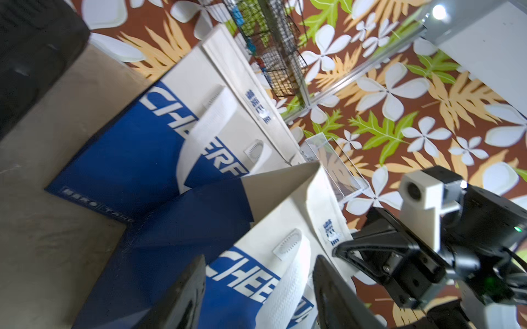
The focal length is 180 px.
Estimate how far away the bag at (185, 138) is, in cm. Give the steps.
Actual size: about 27.0 cm
Endpoints: (78, 203), (264, 91)
Apparent size = sqrt((264 - 78)^2 + (203 - 91)^2) = 217 px
Depth = focal length * actual size / apparent size = 180 * 27.0 / 217 = 22.4 cm
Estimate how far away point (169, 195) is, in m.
0.26
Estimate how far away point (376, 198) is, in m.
0.73
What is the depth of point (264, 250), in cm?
15.0
